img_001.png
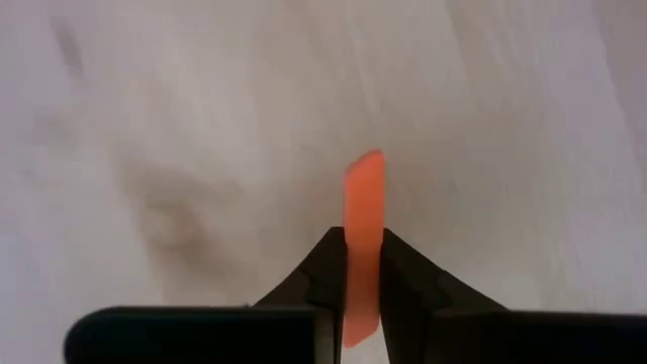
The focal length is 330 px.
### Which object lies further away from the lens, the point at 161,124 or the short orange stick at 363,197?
I'd go with the point at 161,124.

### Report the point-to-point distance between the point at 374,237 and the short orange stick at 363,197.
I'd say 0.5 in.

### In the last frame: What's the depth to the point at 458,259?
4.9 in, roughly.

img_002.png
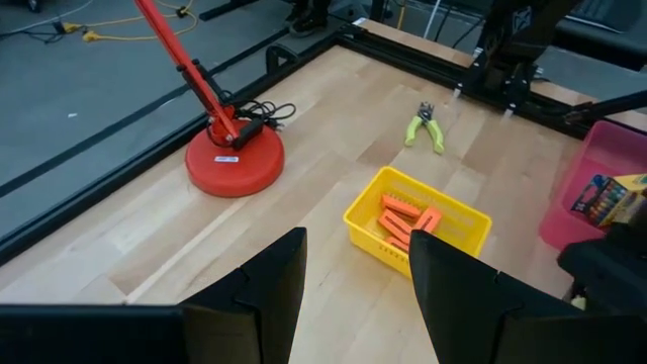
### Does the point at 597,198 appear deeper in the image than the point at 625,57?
No.

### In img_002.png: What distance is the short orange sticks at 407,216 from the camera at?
Approximately 18.0 in.

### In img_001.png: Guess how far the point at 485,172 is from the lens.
4.8 in from the camera.

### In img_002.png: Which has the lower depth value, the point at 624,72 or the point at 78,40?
The point at 624,72 is closer to the camera.

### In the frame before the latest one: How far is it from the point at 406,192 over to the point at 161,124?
~3.8 in

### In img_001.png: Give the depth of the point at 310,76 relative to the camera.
The camera is 4.8 in from the point at 310,76.

